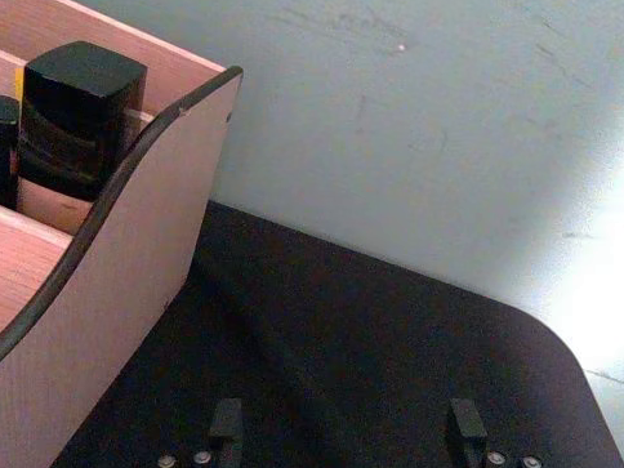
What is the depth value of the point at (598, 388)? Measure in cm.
47.9 centimeters.
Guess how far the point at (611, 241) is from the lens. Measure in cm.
The camera is 38.9 centimeters from the point at (611, 241).
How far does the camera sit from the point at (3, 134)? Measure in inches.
Roughly 6.8 inches.
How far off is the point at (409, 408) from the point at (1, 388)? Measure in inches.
Looks like 8.7 inches.
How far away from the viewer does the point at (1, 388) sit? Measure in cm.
About 13.7 centimeters from the camera.
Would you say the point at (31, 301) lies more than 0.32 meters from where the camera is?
no
